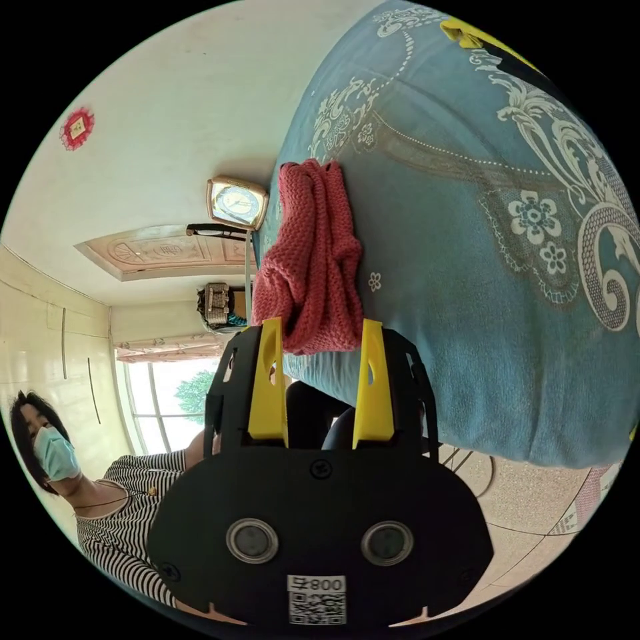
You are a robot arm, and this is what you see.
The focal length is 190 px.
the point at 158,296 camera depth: 78.1 inches
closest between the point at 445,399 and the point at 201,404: the point at 445,399
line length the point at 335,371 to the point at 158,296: 114.7 inches
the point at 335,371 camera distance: 10.3 inches
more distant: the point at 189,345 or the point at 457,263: the point at 189,345
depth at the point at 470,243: 3.6 inches
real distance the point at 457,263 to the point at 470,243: 0.6 inches
